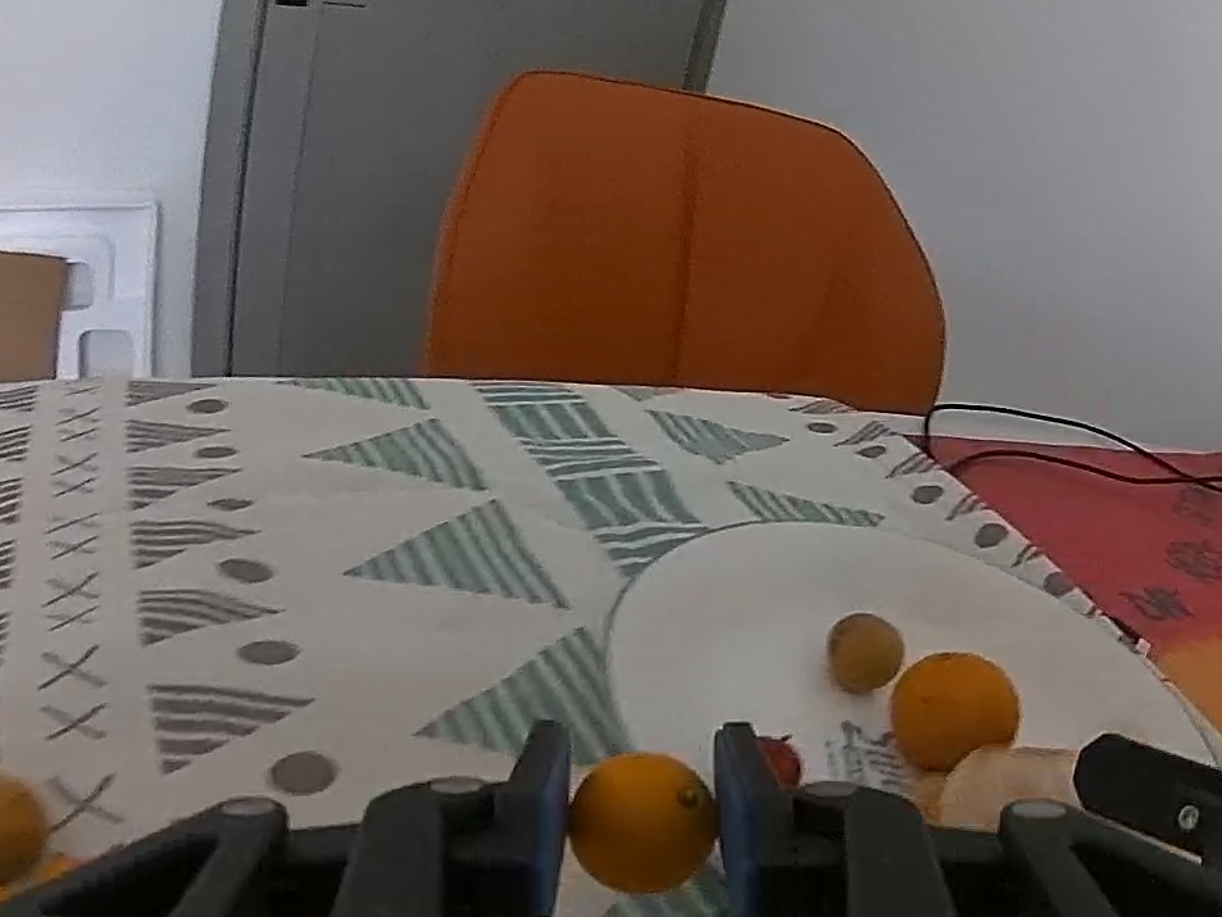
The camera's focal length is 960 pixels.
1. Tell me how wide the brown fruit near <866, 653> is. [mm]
27 mm.
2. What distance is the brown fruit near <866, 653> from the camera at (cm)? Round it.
32 cm.
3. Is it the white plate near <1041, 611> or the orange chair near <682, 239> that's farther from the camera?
The orange chair.
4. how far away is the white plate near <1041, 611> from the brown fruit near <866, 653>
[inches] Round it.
3 in.
